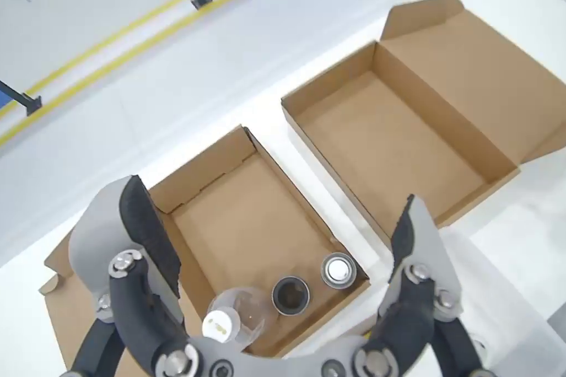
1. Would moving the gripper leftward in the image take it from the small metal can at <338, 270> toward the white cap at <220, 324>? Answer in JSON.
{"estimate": "yes"}
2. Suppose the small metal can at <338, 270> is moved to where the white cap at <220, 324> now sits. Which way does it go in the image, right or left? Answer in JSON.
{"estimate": "left"}
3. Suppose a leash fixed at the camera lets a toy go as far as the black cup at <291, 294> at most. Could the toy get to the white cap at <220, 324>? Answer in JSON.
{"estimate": "yes"}
